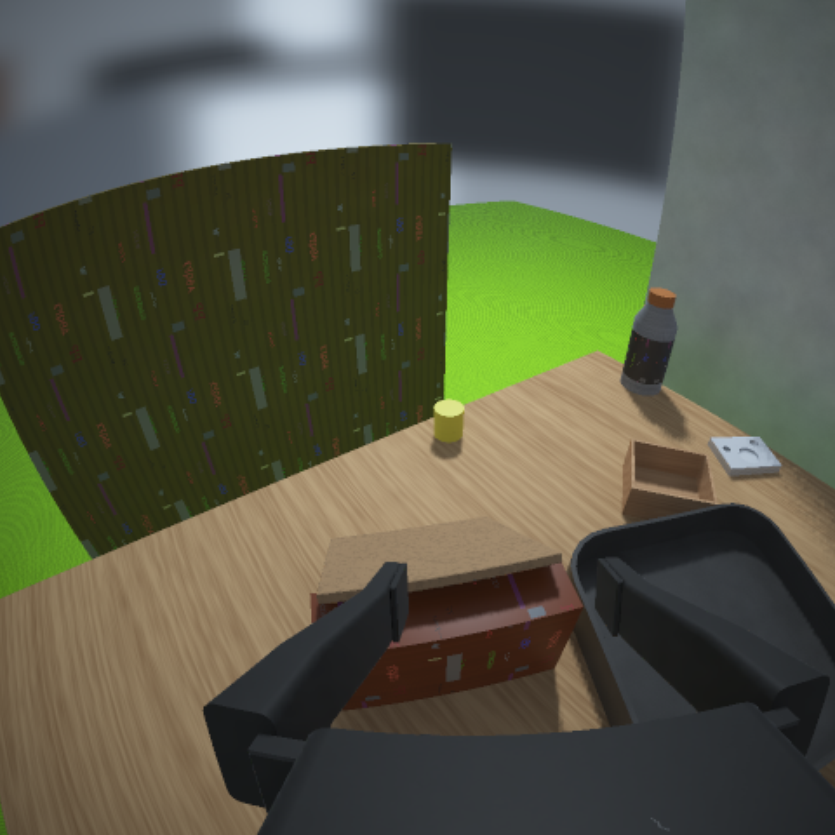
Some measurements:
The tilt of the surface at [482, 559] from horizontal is 38 deg.
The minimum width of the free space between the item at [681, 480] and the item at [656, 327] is 0.132 m.
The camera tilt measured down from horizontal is 35 deg.
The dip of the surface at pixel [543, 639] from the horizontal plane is 90 deg.
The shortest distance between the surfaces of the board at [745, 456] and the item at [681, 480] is 0.038 m.
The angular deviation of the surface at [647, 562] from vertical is 90 deg.
